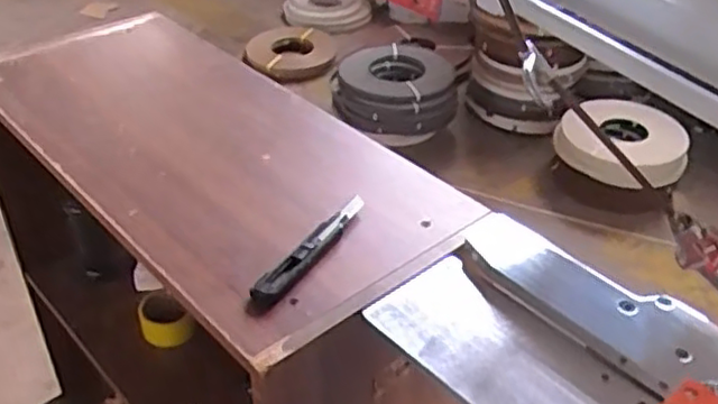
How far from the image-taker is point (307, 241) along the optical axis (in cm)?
82.2

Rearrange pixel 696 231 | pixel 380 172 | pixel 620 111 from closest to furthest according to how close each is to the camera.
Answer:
1. pixel 696 231
2. pixel 380 172
3. pixel 620 111

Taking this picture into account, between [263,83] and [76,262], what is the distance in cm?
53.9

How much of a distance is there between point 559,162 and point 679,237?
2.20m

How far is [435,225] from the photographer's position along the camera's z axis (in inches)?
34.23

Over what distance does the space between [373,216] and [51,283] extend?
2.944ft

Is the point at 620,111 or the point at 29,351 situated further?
the point at 620,111

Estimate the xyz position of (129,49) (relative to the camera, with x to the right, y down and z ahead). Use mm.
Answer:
(-415, -275, 1338)

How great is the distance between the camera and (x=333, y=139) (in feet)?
3.49

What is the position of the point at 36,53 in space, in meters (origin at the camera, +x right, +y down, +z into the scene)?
(-0.538, -0.248, 1.236)

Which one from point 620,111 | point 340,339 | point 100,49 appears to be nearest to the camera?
point 340,339

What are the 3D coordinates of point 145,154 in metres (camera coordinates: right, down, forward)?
(-0.296, -0.066, 1.026)

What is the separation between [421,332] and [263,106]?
57.5cm

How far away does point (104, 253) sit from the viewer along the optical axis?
4.652 ft

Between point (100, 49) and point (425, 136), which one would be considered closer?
point (100, 49)

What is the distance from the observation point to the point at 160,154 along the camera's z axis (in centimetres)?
101.8

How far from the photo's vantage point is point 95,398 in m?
1.62

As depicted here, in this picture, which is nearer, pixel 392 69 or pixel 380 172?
pixel 380 172

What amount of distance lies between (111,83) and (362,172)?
50.9 centimetres

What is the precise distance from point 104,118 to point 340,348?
554mm

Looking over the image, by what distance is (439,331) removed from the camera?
2.415ft

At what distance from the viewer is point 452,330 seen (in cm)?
73.8

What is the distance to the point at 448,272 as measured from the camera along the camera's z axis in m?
0.82
